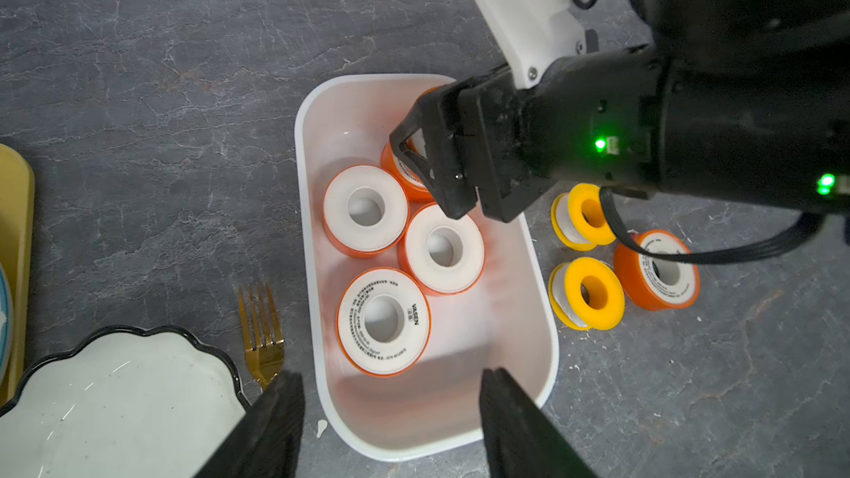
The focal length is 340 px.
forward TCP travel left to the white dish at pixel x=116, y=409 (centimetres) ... 7
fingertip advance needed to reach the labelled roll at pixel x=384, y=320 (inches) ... 5
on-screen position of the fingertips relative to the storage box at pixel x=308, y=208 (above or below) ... below
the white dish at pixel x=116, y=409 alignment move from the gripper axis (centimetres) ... left: 17 and down: 13
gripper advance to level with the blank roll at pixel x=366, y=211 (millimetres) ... 187
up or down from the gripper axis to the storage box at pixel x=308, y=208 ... down
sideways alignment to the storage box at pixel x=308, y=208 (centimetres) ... left: 6
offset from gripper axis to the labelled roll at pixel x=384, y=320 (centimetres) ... left: 1 and down: 11
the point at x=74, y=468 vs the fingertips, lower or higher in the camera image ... lower
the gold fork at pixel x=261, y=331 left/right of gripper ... left
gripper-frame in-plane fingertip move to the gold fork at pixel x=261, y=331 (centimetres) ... left: 10 and down: 11
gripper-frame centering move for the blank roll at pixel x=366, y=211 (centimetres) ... left: 2 and down: 6
